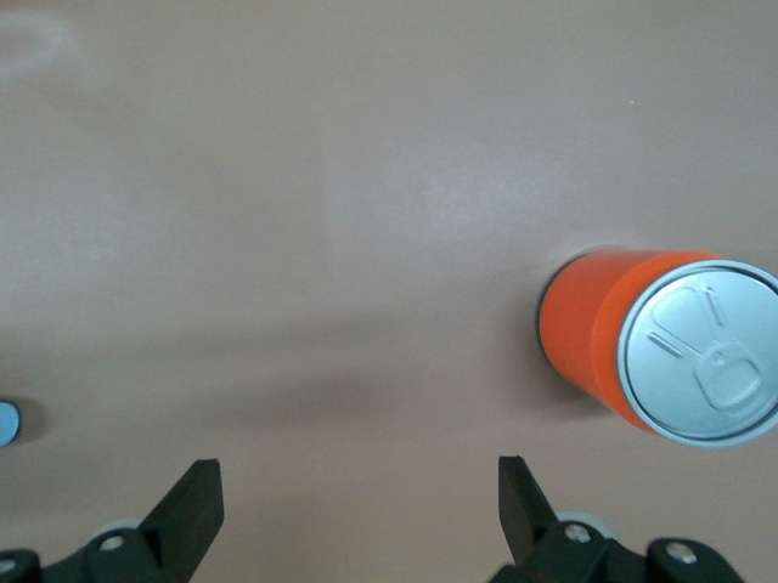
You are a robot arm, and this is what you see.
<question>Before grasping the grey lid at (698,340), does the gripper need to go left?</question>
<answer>no</answer>
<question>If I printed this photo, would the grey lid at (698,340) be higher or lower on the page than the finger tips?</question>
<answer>higher</answer>
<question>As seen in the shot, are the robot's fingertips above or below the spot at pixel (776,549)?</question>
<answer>above</answer>
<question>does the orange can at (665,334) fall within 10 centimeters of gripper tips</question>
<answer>no</answer>
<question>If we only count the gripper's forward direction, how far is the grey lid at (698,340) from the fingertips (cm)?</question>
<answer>24.3 centimeters</answer>
